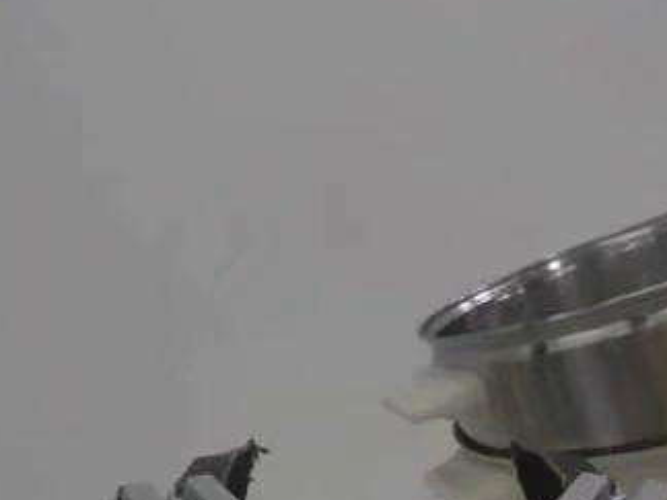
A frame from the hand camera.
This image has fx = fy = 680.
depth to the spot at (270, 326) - 69 centimetres
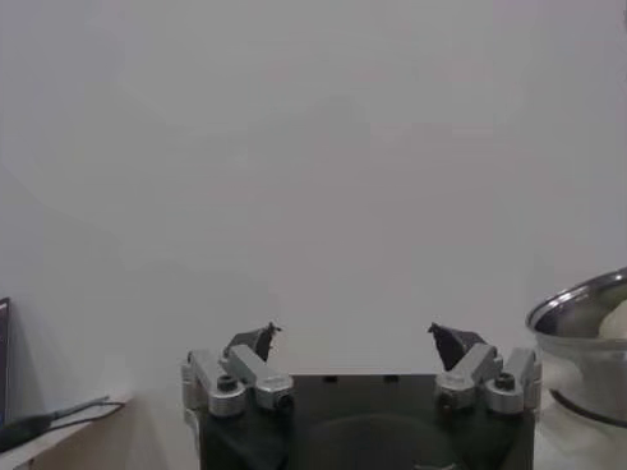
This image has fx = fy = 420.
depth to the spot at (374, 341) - 71 centimetres
